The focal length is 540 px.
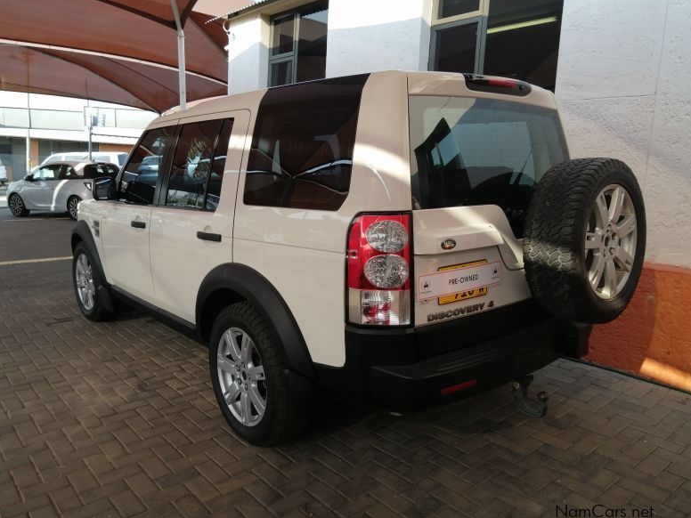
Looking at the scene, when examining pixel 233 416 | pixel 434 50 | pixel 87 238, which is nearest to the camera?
pixel 233 416

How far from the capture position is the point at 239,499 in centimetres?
249

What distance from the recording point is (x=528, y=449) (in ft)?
9.77

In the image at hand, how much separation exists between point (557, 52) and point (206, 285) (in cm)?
399

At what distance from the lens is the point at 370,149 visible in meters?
2.30

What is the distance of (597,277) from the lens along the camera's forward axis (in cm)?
267

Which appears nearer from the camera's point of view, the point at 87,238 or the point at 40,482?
the point at 40,482

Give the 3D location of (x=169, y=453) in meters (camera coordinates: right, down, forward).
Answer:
(-0.94, 1.04, 2.87)

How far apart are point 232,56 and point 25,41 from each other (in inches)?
193

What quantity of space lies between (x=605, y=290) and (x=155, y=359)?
3255mm

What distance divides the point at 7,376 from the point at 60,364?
1.14ft

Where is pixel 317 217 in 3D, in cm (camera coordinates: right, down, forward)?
(-13, -19, 242)

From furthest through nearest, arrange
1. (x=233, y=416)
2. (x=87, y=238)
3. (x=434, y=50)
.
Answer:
(x=434, y=50)
(x=87, y=238)
(x=233, y=416)

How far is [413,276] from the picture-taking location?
2.24m

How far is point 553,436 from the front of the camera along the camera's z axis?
3129 millimetres

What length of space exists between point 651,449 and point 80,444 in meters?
3.17

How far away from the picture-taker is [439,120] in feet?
8.00

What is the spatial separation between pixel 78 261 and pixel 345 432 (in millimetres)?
3438

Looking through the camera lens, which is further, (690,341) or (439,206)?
(690,341)

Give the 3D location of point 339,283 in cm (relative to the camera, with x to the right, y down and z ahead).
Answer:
(-2, 11, 230)

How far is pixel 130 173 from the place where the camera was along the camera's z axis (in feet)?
14.0

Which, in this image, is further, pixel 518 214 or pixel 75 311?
pixel 75 311

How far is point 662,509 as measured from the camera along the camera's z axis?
2485 mm
